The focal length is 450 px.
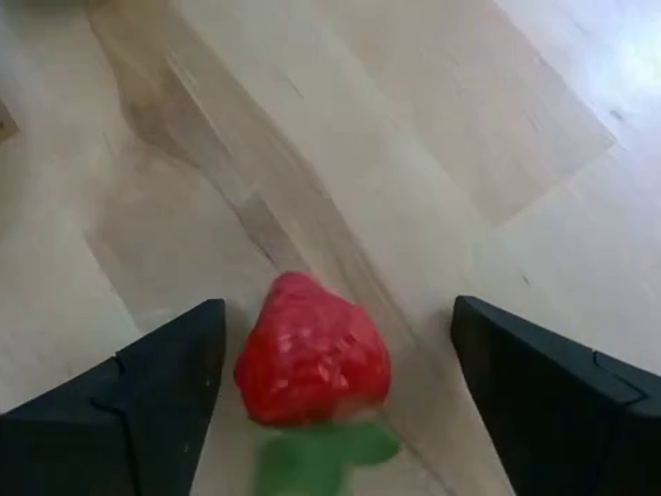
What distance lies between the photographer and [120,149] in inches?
4.49

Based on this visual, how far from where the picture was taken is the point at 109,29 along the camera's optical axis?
0.395 ft

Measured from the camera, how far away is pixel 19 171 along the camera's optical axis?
112 mm

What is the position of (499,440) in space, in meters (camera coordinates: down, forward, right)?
(0.038, 0.091, 0.034)

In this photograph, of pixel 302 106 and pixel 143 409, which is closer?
pixel 143 409

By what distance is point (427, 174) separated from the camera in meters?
0.117

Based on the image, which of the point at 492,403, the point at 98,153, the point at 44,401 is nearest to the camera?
the point at 44,401

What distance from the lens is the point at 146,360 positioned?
7.1 centimetres

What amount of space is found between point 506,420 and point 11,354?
0.367 ft

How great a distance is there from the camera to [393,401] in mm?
106

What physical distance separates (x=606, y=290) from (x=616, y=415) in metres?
0.060

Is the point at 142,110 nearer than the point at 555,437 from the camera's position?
No

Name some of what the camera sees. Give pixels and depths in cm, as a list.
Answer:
- small red strawberry [313,350]: 8.4 cm

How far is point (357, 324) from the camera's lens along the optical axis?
0.091 metres

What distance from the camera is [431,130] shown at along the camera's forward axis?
11.9 cm

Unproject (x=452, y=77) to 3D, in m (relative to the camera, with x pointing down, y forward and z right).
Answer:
(-0.046, 0.122, 0.033)

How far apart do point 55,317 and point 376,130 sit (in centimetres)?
9.3
